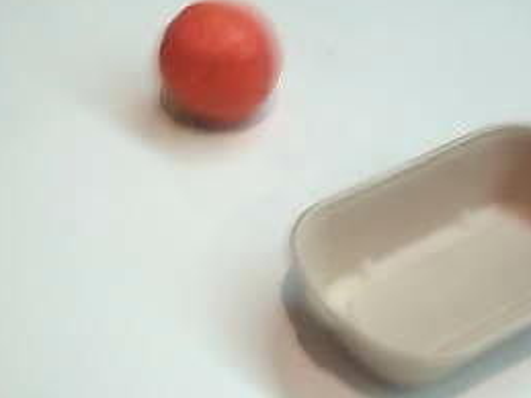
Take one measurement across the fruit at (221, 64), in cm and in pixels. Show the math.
Real size ~ 7.4 cm
Endpoints: (156, 64), (279, 64)
Size in pixels = 279 - 156 = 123 px
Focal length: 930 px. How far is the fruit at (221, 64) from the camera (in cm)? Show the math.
Depth = focal length * real size / size in pixels = 930 * 7.4 / 123 = 56.0 cm
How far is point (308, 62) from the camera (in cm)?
63.2
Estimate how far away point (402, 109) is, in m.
0.598
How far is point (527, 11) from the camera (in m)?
0.672
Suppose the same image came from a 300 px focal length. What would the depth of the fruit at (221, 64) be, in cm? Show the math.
Depth = focal length * real size / size in pixels = 300 * 7.4 / 123 = 18.0 cm
